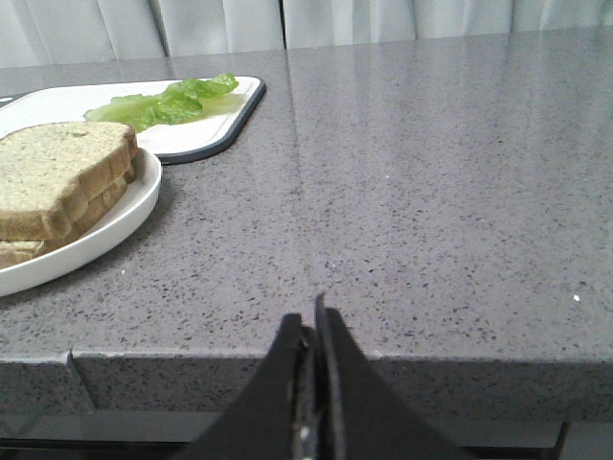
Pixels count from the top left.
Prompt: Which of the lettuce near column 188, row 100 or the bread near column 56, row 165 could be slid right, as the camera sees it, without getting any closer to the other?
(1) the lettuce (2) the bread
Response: (1)

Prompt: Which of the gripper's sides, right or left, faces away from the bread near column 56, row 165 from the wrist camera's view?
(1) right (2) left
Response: (1)

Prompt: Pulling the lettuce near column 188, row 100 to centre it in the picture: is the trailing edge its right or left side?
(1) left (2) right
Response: (1)

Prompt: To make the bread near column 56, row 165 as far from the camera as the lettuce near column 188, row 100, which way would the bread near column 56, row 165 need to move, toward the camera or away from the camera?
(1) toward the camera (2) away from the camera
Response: (2)

